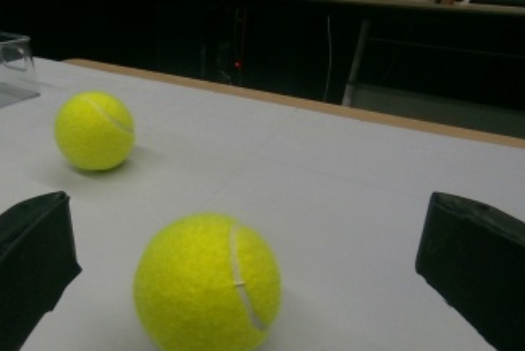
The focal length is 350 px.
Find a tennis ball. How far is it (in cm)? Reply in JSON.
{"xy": [207, 275], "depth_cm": 13.1}
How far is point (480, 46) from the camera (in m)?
1.30
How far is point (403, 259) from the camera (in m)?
0.22
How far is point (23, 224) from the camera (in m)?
0.07
